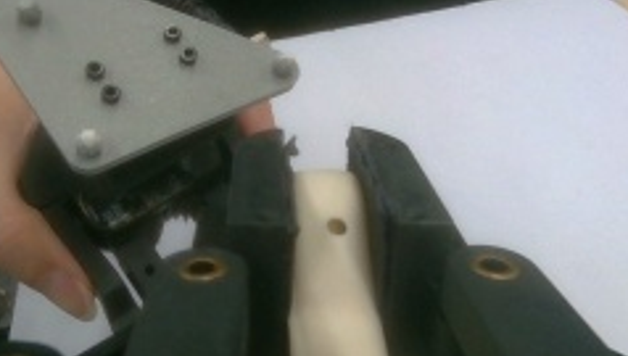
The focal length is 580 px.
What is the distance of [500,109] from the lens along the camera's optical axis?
419 mm

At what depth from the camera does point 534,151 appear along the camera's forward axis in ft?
1.266

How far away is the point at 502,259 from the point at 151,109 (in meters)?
0.087

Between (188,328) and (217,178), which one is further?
(217,178)

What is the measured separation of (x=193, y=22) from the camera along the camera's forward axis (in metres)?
0.140

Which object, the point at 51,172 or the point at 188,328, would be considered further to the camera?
the point at 51,172

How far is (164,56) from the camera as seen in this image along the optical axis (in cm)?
13.5

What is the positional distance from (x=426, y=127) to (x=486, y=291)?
0.346 m

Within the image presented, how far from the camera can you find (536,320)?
64 mm

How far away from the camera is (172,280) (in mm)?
67

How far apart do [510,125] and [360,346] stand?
1.179 ft

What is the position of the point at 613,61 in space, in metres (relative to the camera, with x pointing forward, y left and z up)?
(0.453, -0.228, 0.090)

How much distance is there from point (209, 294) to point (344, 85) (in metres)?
0.390

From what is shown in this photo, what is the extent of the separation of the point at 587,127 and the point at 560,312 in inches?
14.70

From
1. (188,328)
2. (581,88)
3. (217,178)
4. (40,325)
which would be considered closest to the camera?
(188,328)

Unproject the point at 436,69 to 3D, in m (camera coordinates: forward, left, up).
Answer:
(0.455, -0.095, 0.085)

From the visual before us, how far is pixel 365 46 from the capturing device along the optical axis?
484 millimetres

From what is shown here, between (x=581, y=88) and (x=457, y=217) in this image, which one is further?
(x=581, y=88)

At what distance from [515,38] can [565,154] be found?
14.1 cm

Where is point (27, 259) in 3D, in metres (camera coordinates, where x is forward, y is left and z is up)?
(0.158, 0.081, -0.023)

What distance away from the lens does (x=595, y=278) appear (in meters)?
0.316

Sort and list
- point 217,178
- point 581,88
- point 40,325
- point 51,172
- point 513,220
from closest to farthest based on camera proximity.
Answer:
1. point 51,172
2. point 217,178
3. point 40,325
4. point 513,220
5. point 581,88

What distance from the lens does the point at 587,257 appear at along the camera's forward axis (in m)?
0.326
